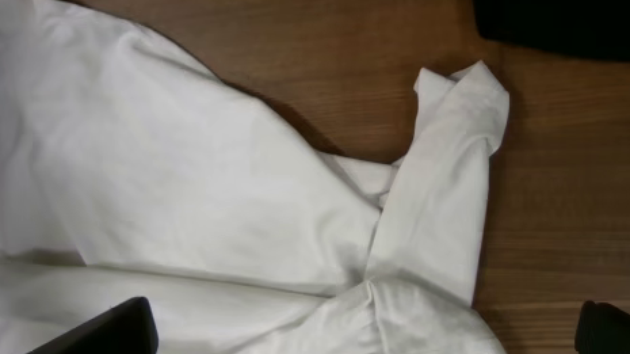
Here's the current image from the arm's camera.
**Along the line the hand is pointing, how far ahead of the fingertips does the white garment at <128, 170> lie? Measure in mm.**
245

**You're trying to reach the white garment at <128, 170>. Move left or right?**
left

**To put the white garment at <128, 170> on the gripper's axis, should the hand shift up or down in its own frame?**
down

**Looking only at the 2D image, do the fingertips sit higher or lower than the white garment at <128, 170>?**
lower

